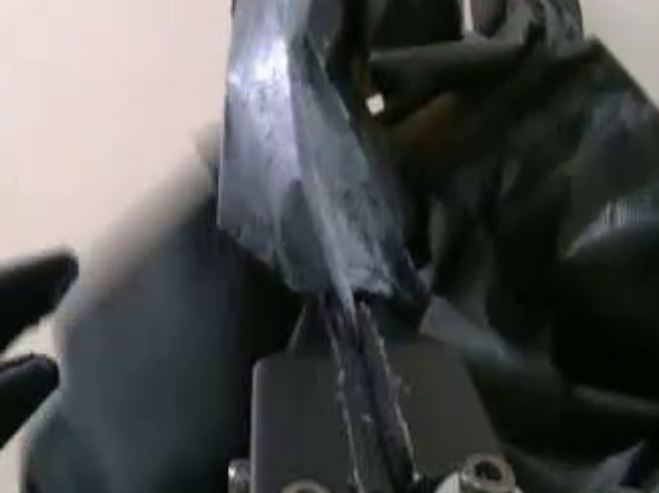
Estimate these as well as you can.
From the lens, the spot at pixel (81, 154) is about 55 centimeters away.
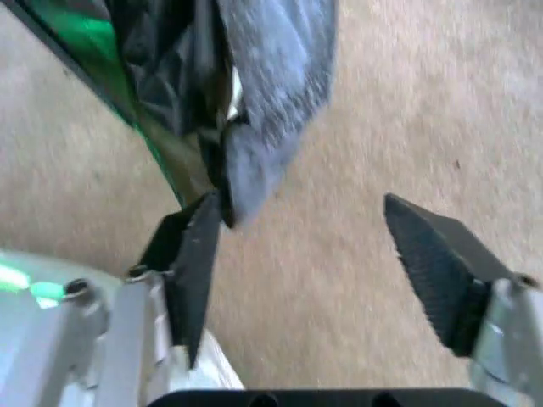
From the lens, the spot at pixel (474, 222) is about 43 centimeters away.
